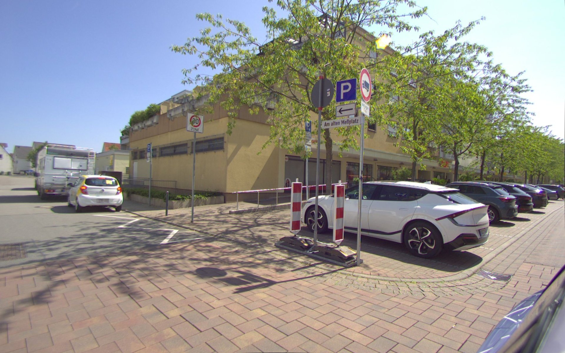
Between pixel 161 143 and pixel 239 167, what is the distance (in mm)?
9144

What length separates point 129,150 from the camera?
27282 millimetres

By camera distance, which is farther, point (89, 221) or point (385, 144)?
point (385, 144)

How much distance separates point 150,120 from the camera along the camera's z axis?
2265 centimetres

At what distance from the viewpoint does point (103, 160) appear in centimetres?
4687

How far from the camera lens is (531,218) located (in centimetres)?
1341

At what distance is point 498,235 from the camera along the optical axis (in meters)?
8.85

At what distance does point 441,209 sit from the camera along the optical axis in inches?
234

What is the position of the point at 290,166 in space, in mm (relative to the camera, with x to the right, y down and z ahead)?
(716, -423, 18022)

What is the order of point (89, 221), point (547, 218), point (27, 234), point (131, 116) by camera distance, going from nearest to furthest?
point (27, 234), point (89, 221), point (547, 218), point (131, 116)

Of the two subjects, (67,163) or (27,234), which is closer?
(27,234)

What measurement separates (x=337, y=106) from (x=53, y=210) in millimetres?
12321

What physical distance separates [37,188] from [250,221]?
1597 centimetres

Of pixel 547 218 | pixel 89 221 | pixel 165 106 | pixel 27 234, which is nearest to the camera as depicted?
pixel 27 234

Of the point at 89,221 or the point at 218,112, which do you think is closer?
the point at 89,221

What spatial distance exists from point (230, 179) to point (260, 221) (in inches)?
210

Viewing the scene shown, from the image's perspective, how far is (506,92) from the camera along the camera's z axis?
19179mm

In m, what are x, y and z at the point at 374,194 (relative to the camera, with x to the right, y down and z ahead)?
(2.35, 0.49, 7.16)

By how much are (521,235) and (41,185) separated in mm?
21018

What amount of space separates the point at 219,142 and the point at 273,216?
584 centimetres

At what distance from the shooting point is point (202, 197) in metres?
14.0

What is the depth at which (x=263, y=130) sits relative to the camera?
16.4 metres

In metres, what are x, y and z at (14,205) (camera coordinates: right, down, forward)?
(-12.15, 1.44, 13.45)
